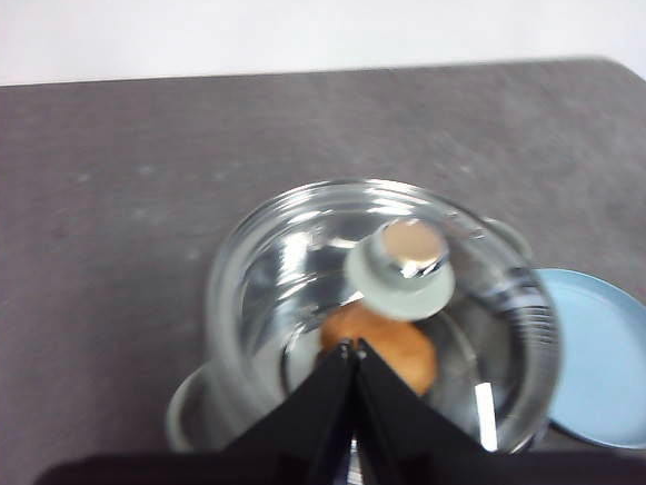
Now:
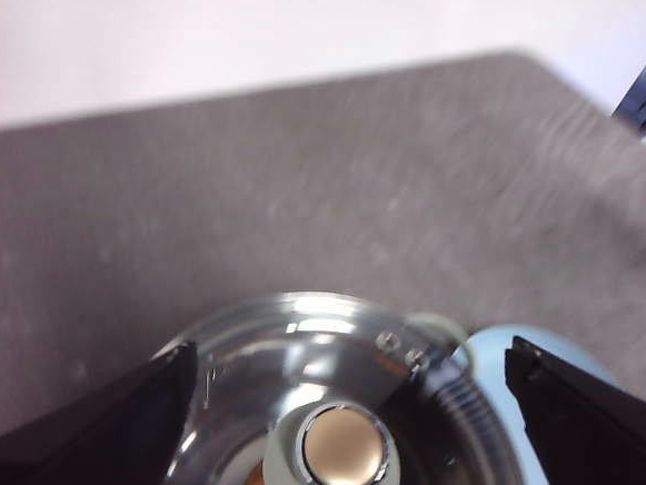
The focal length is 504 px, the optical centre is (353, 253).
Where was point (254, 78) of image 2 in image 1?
[353, 59]
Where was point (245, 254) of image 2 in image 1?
hidden
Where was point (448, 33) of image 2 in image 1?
[535, 34]
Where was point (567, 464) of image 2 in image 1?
on the gripper
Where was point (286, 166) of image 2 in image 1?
[374, 128]
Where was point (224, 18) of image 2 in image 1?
[334, 1]
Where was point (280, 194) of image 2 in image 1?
[367, 148]
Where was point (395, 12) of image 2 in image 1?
[485, 9]
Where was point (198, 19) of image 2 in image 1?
[313, 0]
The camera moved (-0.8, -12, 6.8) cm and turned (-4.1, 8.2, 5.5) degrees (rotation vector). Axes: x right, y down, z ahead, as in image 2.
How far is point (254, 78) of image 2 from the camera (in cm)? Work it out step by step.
In image 1: (353, 59)
Lens distortion: small
Corrected for the turn = (353, 59) rotated by (4.1, -8.2, -5.5) degrees = (258, 18)
Parallax in y = 18 - 78 = -60 px
Pixels from centre = 18 - 253 = -235 px
Depth = (focal length * move down - pixels from centre * move ahead) / parallax = (504 * (-12) - (-235) * 6.8) / (-60) = (-6048 - (-1598)) / (-60) = -4450 / (-60) = 74.2 cm
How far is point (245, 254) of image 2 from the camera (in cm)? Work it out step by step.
In image 1: hidden, so can't triangulate
Depth ~ 54.8 cm
